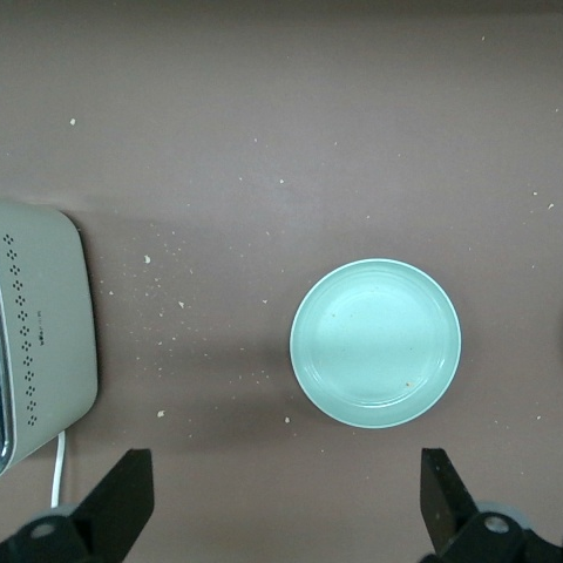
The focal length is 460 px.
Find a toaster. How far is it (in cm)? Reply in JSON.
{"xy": [17, 337], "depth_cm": 37.5}
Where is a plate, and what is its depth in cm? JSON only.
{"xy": [377, 337], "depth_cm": 54.2}
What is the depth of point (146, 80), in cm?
51.6
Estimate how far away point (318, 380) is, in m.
0.539
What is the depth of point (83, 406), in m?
0.493
